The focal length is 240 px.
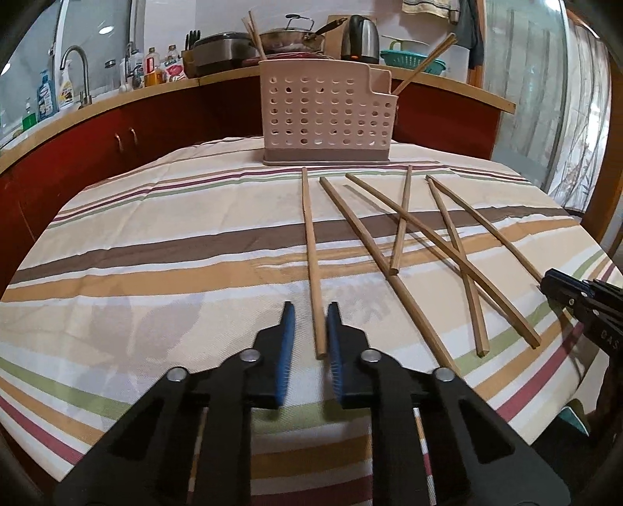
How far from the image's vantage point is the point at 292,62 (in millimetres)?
222

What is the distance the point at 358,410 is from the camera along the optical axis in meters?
0.092

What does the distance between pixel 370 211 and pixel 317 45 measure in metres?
1.026

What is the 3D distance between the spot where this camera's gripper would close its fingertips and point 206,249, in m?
0.101

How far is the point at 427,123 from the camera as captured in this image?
1.958 feet

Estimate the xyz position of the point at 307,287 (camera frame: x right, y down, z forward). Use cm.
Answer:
(-0.2, 2.2, 15.1)

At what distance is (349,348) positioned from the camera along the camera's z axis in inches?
3.39

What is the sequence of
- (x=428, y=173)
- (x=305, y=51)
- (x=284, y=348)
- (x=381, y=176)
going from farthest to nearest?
(x=305, y=51)
(x=428, y=173)
(x=381, y=176)
(x=284, y=348)

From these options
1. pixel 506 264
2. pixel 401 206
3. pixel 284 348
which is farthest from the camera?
pixel 401 206

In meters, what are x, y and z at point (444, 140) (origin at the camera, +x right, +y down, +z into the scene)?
(0.415, -0.348, 0.609)

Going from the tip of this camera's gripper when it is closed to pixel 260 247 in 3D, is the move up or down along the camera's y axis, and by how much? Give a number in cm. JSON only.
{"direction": "up", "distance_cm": 3.8}

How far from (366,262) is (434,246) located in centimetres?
6.8

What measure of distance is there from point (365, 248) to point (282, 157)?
0.198 m

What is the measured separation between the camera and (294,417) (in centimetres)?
8.9

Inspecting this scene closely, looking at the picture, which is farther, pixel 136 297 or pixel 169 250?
pixel 169 250

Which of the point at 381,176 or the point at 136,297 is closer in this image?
the point at 136,297

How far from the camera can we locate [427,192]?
0.265 meters

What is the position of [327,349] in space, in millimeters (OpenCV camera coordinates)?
(8, 50, 116)

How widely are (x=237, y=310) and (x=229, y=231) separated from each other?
83 mm

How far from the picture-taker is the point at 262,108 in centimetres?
26.6

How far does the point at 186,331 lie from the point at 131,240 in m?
0.132

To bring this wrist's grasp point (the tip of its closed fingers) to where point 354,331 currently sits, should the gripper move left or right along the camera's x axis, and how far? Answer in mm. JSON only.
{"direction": "right", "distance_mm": 19}

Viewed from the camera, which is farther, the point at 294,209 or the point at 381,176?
the point at 381,176

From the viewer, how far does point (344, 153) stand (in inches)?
12.29

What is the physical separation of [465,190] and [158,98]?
0.923 metres

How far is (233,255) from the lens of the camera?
0.172 meters

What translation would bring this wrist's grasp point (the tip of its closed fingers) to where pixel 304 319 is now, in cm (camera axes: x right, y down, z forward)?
(-0.4, 0.4, 0.1)
